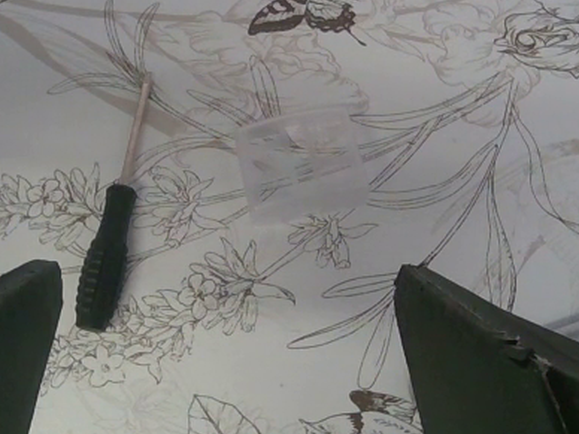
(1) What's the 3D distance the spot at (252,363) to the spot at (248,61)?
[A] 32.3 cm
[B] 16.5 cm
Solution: B
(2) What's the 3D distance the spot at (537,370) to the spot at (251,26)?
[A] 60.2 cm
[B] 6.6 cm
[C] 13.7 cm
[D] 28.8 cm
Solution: D
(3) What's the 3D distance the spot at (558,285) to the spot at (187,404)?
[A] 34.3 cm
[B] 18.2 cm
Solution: B
